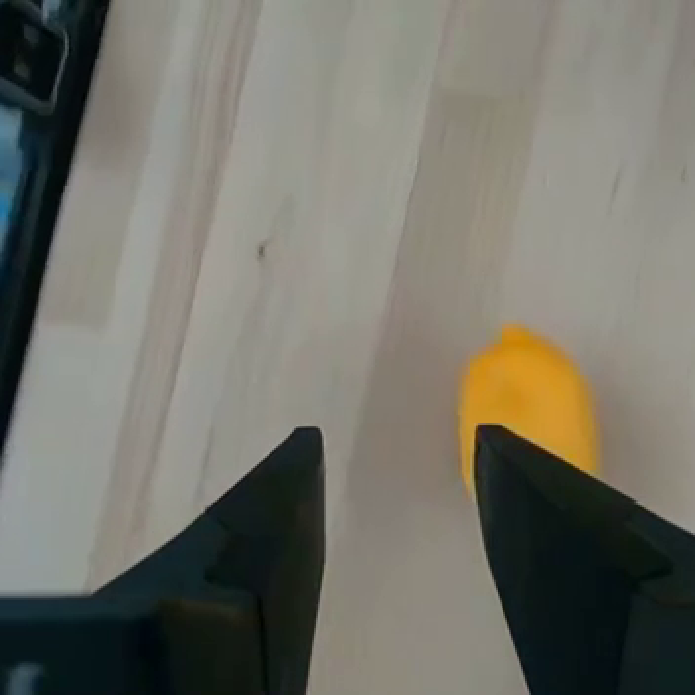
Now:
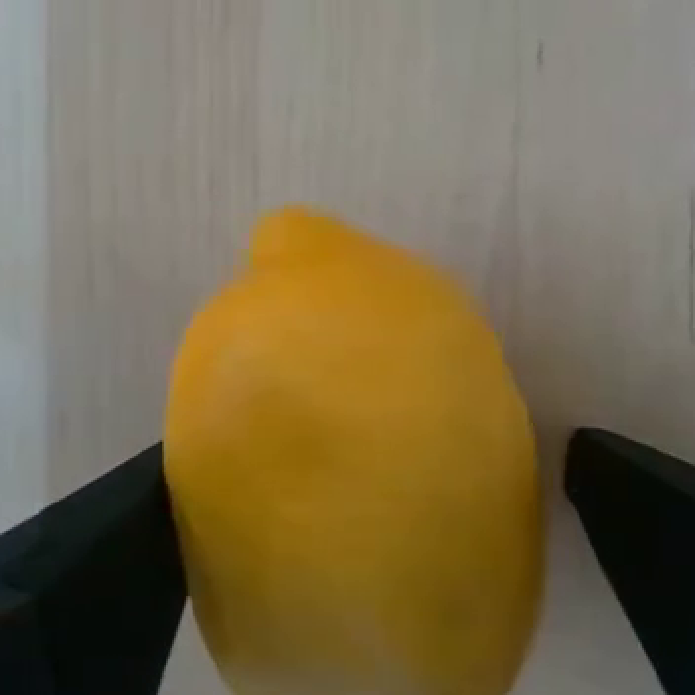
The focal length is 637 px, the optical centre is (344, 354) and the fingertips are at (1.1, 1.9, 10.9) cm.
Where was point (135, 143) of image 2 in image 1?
[443, 275]
